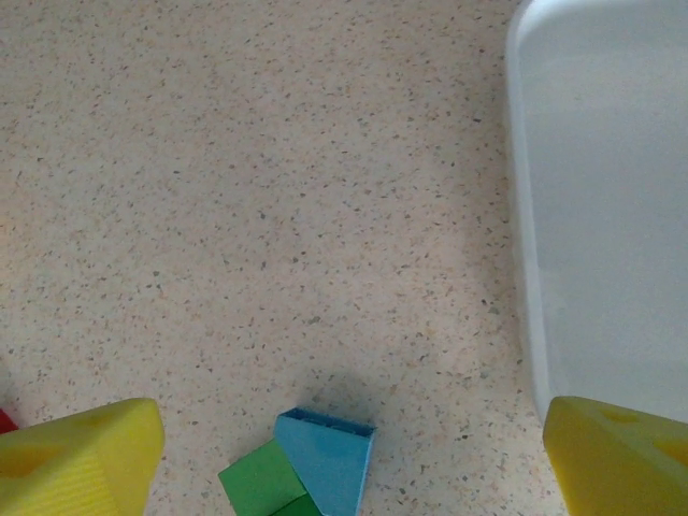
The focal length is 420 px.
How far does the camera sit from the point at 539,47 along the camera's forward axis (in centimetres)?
26.2

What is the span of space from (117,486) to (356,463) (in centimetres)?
13.9

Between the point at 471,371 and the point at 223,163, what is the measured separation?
20.1 cm

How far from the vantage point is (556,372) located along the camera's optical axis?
0.726ft

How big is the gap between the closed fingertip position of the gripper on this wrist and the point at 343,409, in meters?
0.148

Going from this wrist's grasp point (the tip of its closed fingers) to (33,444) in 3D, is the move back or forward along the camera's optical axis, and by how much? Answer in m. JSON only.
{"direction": "back", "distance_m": 0.022}

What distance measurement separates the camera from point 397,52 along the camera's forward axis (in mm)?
277

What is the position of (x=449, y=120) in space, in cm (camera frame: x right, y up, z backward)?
(6.5, 8.8, -26.1)

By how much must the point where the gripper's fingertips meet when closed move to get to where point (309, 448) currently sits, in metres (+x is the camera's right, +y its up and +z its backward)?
(-0.019, -0.055, -0.109)

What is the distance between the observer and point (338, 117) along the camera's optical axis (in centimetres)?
27.3

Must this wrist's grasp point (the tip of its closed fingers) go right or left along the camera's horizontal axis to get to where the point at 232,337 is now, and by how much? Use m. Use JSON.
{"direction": "left", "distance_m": 0.069}

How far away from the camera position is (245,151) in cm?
27.8

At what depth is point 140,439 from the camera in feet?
0.279

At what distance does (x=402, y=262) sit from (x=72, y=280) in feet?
0.712

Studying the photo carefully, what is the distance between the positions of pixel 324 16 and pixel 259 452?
0.283 meters

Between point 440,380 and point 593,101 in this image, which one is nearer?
point 440,380

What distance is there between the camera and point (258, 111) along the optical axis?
0.930 ft

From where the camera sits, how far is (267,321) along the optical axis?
0.822 feet

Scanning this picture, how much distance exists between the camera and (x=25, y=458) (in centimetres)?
7.1

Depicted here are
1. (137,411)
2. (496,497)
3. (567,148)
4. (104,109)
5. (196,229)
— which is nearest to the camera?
(137,411)

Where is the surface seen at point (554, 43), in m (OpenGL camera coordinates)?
(0.131, 0.138, -0.262)

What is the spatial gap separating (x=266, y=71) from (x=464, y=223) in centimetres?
17.1

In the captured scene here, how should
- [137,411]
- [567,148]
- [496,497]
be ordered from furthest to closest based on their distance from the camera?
[567,148]
[496,497]
[137,411]

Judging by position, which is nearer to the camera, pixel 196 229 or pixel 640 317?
pixel 640 317

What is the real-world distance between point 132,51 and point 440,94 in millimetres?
230

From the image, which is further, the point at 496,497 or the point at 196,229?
the point at 196,229

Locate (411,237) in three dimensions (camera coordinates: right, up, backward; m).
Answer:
(0.039, 0.015, -0.249)
